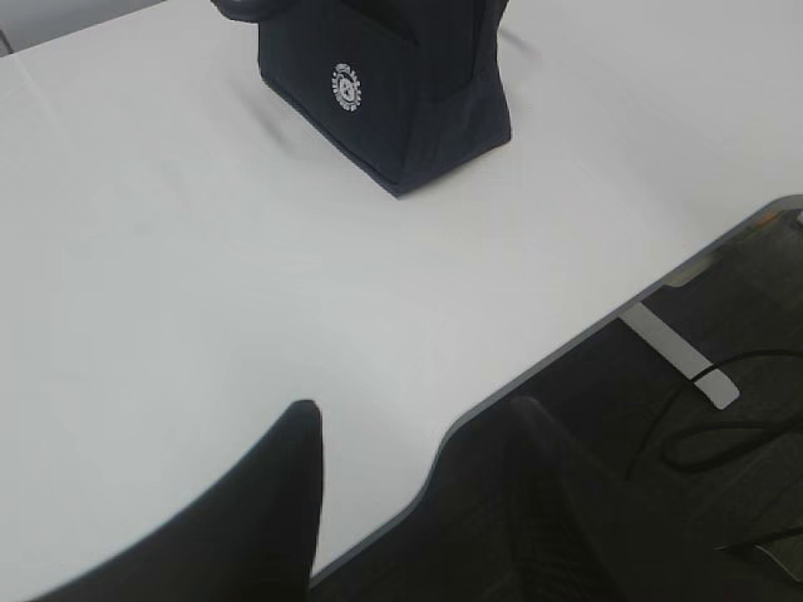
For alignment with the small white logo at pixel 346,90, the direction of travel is left.
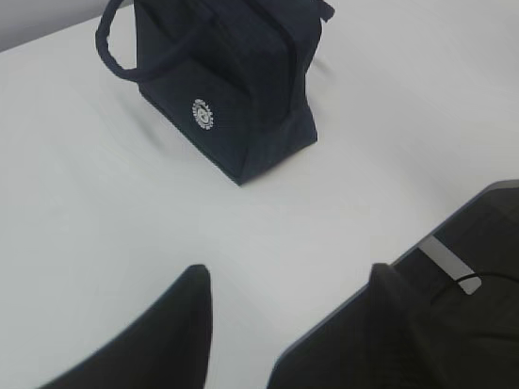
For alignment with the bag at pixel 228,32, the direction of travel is left.
